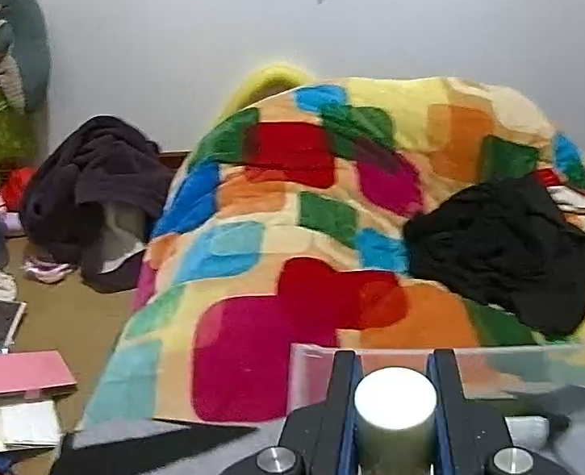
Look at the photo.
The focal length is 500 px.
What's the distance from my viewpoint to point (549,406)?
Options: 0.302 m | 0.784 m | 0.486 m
0.302 m
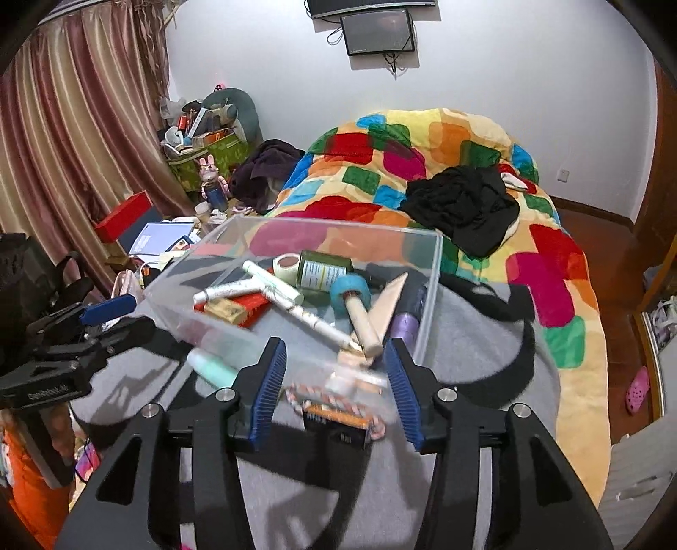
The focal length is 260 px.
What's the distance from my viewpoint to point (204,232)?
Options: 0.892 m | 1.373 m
0.892 m
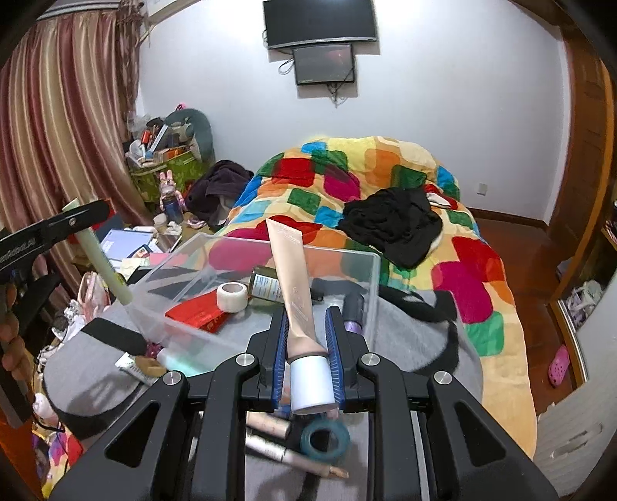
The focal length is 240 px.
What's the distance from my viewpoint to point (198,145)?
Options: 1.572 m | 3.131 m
1.572 m
